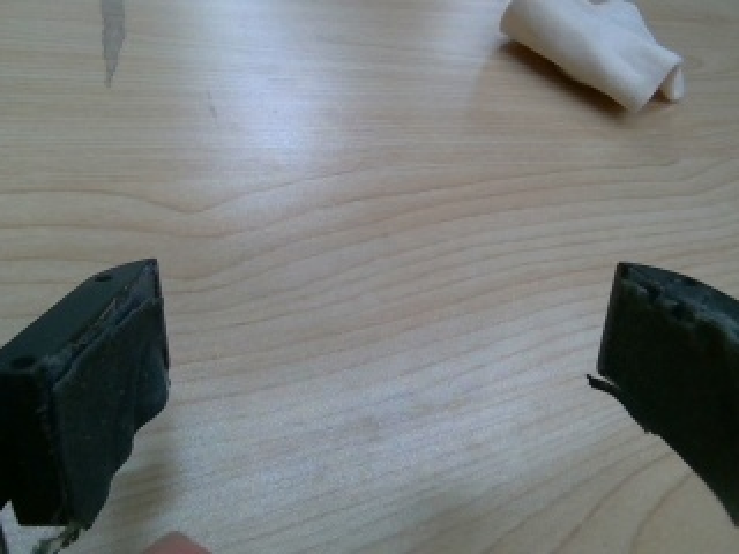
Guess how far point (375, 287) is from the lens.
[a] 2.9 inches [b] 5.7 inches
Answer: b
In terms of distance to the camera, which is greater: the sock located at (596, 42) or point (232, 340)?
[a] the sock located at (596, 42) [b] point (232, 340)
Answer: a
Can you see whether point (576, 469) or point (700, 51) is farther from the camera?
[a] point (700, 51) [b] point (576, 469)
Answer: a
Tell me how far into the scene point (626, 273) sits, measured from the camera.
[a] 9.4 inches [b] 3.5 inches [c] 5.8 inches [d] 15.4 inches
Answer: b
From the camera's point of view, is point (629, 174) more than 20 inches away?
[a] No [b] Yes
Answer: a
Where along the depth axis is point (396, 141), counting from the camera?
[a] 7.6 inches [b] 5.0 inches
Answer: a
